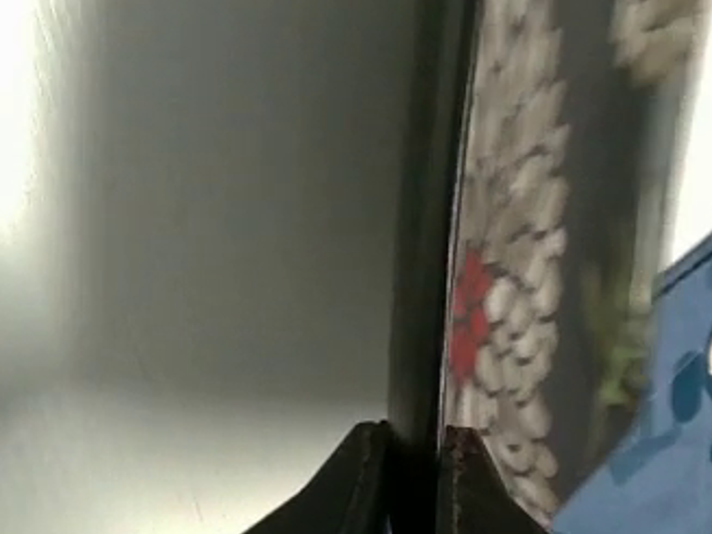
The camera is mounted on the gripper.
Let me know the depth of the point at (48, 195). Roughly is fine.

~15 centimetres

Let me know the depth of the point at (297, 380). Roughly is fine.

~20 centimetres

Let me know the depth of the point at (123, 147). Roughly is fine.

~16 centimetres

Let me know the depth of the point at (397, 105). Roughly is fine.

~21 centimetres

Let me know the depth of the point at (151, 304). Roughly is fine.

~17 centimetres

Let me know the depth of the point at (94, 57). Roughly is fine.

~15 centimetres

